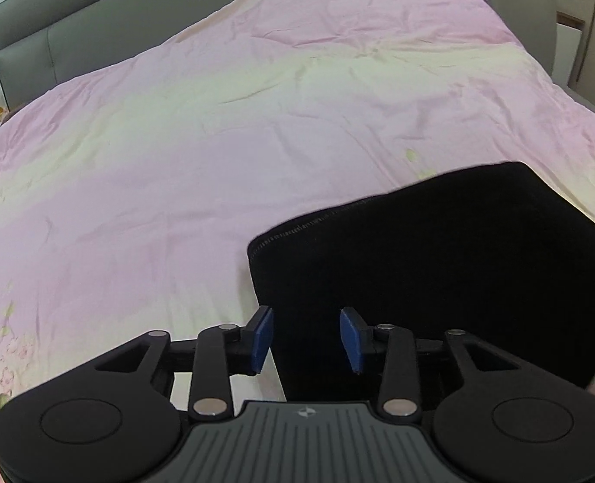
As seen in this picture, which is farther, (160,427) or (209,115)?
(209,115)

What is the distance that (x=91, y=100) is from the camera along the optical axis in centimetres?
61.3

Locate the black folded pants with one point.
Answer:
(433, 267)

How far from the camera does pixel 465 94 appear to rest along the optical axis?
48.0cm

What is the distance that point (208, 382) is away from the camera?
7.2 cm

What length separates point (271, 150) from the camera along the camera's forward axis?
41.0 cm

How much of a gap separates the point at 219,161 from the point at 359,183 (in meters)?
0.187

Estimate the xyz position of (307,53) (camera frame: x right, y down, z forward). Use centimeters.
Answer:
(1.8, -41.0, 61.6)

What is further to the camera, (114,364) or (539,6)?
(539,6)

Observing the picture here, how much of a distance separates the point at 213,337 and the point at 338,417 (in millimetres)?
54

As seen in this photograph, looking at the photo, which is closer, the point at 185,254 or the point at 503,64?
the point at 185,254

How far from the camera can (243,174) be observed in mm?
385

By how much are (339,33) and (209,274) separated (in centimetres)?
67.5

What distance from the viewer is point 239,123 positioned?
1.509 ft

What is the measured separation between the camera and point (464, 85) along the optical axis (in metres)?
0.501

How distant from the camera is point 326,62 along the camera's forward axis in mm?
583

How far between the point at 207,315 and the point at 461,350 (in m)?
0.237

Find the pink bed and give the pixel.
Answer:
(175, 155)

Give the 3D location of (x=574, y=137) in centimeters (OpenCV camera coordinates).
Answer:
(48.4, -18.4, 38.4)
